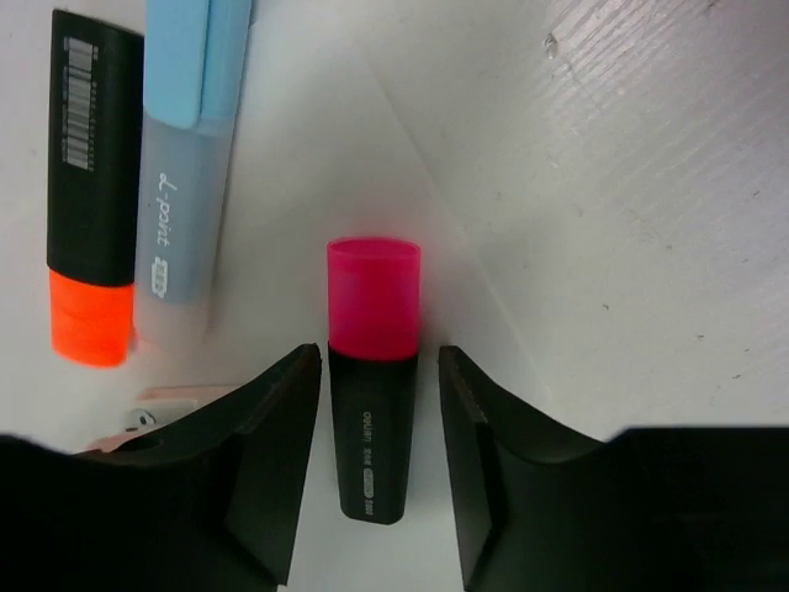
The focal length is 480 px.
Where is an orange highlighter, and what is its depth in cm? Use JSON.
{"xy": [96, 56], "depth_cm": 12.2}
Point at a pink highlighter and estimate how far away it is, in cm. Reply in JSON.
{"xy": [374, 271], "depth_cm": 12.5}
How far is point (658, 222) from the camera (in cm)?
12.6
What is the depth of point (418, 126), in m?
0.126
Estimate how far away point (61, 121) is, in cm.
12.9
